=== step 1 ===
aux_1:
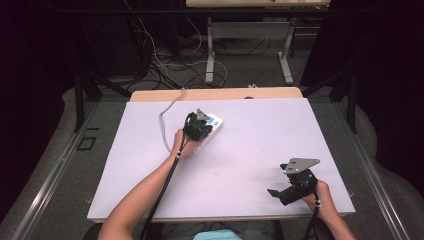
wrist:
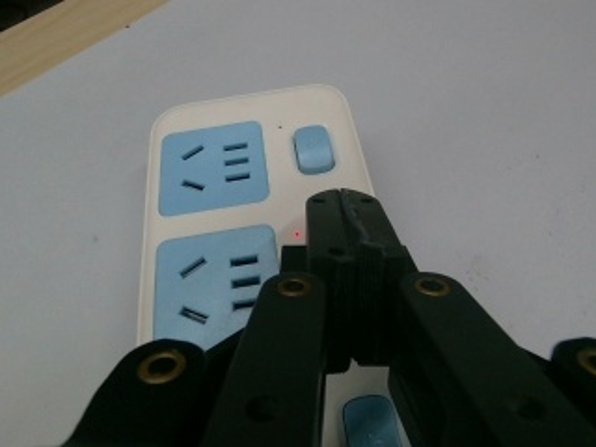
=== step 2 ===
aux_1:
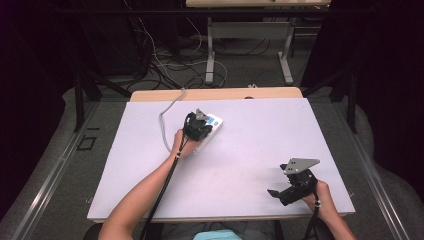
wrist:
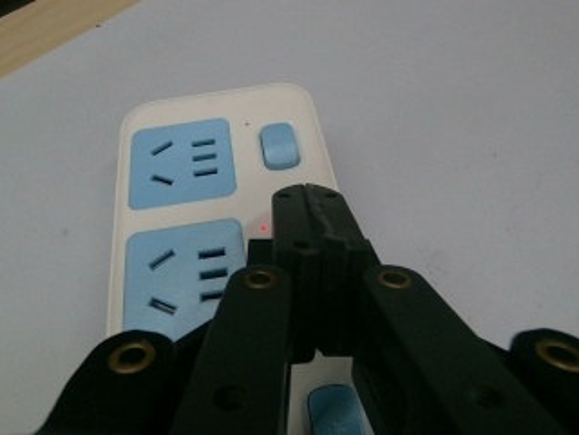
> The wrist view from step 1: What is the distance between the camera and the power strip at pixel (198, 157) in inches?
approx. 5in
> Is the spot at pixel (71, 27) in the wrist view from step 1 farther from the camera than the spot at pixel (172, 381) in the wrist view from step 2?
yes
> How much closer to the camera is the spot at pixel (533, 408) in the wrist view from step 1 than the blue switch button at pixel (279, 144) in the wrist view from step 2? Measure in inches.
3in
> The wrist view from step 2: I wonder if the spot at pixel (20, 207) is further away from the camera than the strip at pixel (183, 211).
yes
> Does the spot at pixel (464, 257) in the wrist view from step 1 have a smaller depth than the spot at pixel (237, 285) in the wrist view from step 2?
no
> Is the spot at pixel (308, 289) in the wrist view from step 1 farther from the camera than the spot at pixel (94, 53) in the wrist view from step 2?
no
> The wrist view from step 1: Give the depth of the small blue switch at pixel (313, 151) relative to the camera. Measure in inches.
approx. 5in
